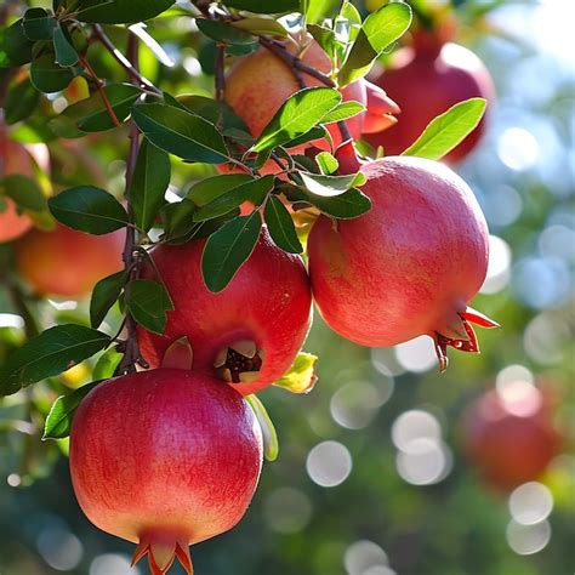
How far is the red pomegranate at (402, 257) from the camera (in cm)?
117.9
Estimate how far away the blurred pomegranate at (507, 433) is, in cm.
344.2
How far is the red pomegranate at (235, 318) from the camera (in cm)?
119.4
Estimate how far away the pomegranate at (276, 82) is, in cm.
129.6
